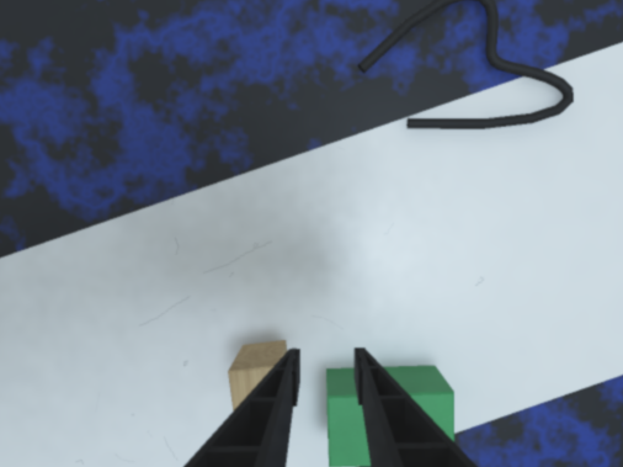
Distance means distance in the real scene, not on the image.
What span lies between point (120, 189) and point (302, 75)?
5.39 inches

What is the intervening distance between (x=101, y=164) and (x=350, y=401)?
211 mm

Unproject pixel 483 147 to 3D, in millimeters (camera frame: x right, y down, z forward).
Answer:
(112, -56, 252)

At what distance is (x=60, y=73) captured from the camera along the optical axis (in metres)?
0.256

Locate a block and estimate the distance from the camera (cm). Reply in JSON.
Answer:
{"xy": [253, 367], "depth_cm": 22.1}

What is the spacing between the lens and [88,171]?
259 mm

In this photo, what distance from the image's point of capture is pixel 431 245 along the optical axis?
25.7 cm

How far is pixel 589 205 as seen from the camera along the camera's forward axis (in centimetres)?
25.2

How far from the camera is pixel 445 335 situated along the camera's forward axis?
0.260 metres

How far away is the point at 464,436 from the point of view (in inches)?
10.43

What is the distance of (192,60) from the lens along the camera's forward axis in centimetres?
25.3

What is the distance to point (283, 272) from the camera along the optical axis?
0.854ft

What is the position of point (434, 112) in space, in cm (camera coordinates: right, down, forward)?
(7.9, -7.7, 25.1)

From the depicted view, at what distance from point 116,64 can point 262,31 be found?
94 mm

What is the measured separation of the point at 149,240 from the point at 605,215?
0.299 m
